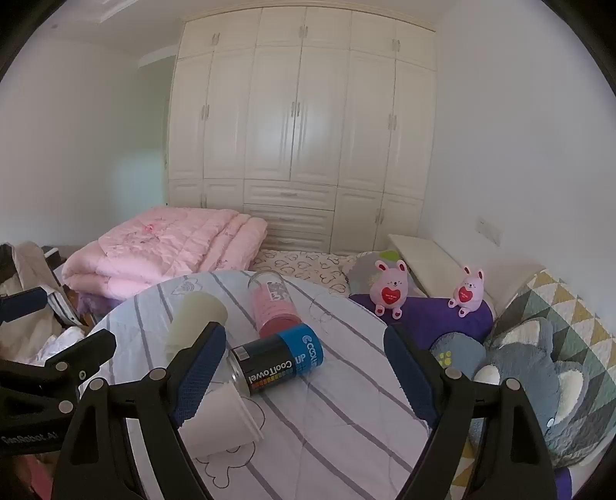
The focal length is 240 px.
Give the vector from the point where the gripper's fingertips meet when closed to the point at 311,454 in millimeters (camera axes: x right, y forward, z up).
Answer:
(7, 64, -167)

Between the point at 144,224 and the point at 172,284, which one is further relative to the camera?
the point at 144,224

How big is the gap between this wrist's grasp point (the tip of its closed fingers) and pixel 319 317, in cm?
29.3

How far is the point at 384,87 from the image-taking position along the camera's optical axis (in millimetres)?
1460

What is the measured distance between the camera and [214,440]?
163 millimetres

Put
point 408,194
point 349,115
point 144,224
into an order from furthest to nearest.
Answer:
point 408,194 > point 349,115 > point 144,224

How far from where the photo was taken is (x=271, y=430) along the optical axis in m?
0.22

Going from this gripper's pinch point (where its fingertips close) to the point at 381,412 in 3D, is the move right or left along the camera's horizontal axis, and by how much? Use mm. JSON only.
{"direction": "right", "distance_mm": 96}

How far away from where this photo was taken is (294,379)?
0.959ft

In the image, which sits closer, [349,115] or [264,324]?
[264,324]

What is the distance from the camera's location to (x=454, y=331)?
64.1 cm

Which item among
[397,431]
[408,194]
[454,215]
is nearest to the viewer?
[397,431]

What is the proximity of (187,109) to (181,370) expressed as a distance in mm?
2298

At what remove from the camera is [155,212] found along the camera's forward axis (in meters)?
1.43

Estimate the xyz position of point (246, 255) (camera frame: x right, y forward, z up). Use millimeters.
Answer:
(-291, 1199, 43)

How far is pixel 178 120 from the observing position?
1.64m

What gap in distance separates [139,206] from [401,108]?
3.17 metres

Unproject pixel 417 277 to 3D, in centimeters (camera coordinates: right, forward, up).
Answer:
(59.7, 115.1, -7.1)

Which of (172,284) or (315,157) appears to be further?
(315,157)

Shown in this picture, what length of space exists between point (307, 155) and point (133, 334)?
1.79 metres

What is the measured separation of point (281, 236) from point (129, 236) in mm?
1293

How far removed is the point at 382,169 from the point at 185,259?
1621 millimetres

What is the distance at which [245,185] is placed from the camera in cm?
190.4

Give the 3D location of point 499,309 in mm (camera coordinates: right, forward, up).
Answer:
(727, 645, -170)

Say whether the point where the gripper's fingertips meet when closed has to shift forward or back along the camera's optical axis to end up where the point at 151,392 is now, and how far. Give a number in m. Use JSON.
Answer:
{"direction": "back", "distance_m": 0.070}

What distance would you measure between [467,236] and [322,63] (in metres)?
1.70

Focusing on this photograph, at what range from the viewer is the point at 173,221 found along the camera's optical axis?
128.0cm
